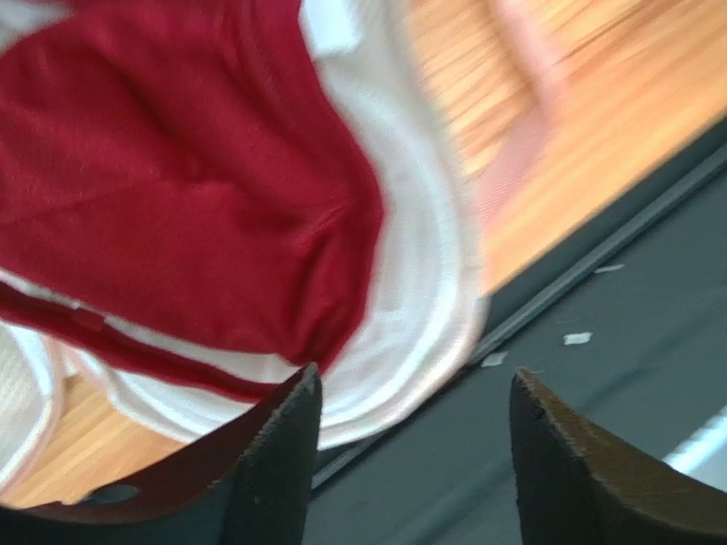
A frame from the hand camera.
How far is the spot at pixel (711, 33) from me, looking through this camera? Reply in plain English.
That's 27.1 cm.

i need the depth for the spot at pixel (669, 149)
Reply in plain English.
The spot at pixel (669, 149) sits about 28.0 cm away.

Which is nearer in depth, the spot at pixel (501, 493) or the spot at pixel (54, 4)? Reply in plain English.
the spot at pixel (54, 4)

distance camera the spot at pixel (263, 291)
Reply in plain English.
I'd estimate 24.5 cm.

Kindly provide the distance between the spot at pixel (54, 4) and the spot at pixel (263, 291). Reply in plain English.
roughly 12.2 cm

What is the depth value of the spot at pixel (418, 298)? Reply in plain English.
It's about 25.3 cm away.

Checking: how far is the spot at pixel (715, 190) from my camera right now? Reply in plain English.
28.6 cm or so.

